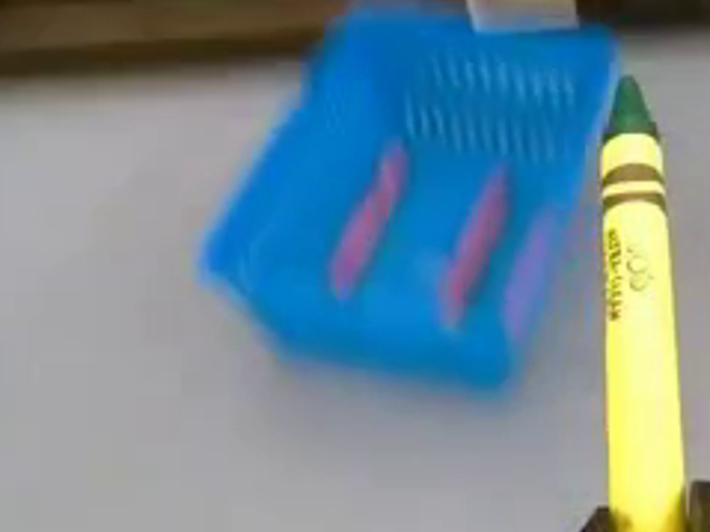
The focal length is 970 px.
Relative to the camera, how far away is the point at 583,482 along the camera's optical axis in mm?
313

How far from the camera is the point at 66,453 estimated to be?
0.353 m

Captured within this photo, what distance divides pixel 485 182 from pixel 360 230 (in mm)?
58

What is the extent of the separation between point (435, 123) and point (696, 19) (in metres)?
0.144

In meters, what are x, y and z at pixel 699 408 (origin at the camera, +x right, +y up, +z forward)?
(0.121, -0.050, 0.324)

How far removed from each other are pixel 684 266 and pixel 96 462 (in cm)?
23.0

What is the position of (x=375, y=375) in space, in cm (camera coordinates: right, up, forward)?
(0.8, -4.1, 35.6)

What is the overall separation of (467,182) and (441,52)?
5.4 centimetres

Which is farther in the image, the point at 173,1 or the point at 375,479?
the point at 173,1

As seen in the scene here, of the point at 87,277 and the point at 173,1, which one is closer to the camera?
the point at 87,277

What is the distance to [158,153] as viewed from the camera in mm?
453

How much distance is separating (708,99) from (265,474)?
0.850 ft

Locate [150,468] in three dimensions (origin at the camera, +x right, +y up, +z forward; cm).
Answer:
(-6.9, -7.0, 34.4)

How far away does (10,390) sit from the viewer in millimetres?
375

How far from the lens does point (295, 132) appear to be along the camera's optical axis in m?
0.378

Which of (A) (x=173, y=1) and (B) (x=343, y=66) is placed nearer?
(B) (x=343, y=66)

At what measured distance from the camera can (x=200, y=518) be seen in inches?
12.86

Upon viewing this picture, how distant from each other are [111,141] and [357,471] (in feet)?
0.695

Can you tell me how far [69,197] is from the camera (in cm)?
44.2

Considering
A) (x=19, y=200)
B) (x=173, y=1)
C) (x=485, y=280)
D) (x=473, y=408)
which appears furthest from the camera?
(x=173, y=1)

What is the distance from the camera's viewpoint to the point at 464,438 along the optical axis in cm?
33.2

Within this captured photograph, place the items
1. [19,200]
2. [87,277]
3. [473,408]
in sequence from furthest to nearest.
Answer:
[19,200] > [87,277] > [473,408]

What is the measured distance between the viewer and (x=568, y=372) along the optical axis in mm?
343
